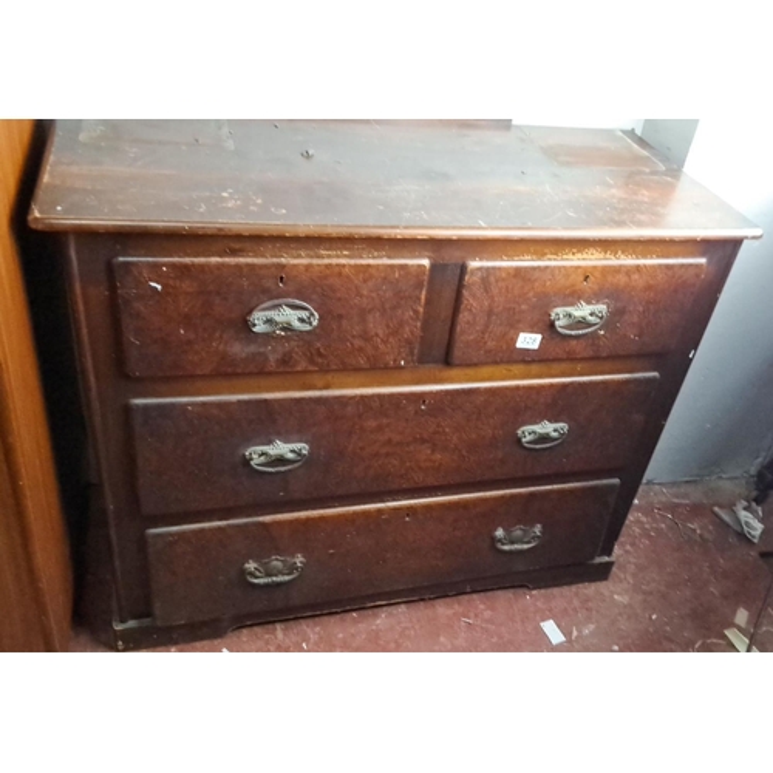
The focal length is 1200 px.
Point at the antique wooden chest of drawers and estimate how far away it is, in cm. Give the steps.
Pixel: (371, 356)
Opposite edges: (87, 399), (711, 306)
Span in the image = √((711 − 87)² + (399 − 306)²) = 631 px
True span ≈ 103.2 cm
Depth = focal length × true span ÷ span in the image = 1200 × 103.2 ÷ 631 = 196.3 cm
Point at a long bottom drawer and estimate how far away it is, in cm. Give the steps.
Pixel: (370, 551)
Opposite edges: (152, 578), (606, 518)
Span in the image = √((606 − 152)² + (578 − 518)²) = 458 px
True span ≈ 83.3 cm
Depth = focal length × true span ÷ span in the image = 1200 × 83.3 ÷ 458 = 218.3 cm
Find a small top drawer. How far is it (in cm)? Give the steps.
Pixel: (268, 314)
Opposite edges: (122, 317), (422, 308)
Span in the image = √((422 − 122)² + (317 − 308)²) = 300 px
True span ≈ 45.5 cm
Depth = focal length × true span ÷ span in the image = 1200 × 45.5 ÷ 300 = 182.0 cm
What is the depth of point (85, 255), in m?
1.734
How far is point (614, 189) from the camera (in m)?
2.019
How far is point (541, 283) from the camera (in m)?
1.912
